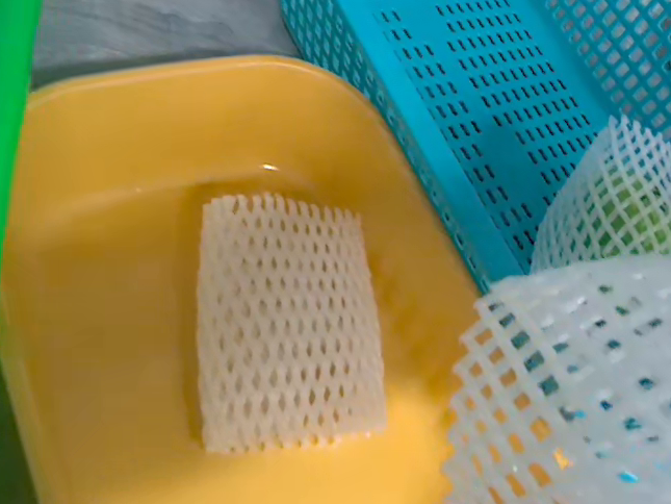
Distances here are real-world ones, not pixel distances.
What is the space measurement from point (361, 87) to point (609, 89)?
21.8 cm

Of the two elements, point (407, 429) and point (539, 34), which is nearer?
point (407, 429)

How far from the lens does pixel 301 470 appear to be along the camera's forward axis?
0.30 meters

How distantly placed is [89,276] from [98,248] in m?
0.01

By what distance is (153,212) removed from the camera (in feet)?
1.11

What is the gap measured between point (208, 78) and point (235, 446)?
0.466 feet

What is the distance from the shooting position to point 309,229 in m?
0.32

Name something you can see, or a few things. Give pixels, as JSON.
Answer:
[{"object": "flat net", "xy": [284, 321]}]

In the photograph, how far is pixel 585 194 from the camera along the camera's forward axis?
32.3 cm

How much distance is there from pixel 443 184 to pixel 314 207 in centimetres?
9.3

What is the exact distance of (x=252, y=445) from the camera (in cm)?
28.6

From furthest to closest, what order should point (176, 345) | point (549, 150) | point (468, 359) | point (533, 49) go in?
point (533, 49), point (549, 150), point (176, 345), point (468, 359)

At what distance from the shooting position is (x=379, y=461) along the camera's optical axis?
312mm

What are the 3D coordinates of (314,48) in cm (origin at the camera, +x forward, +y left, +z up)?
(37.4, 0.9, 10.2)

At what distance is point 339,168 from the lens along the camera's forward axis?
1.118 feet

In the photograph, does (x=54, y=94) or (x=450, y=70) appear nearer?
(x=54, y=94)

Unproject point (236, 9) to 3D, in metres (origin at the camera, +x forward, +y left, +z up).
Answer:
(0.418, 0.055, 0.134)

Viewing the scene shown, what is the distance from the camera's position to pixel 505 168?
16.46 inches
